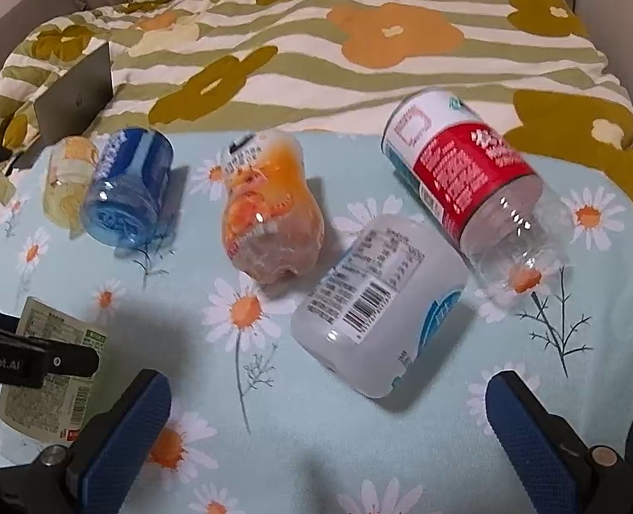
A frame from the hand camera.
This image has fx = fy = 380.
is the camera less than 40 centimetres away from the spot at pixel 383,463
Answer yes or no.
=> yes
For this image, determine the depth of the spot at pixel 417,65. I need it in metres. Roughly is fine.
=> 0.61
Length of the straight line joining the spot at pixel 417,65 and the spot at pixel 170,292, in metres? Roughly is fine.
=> 0.60
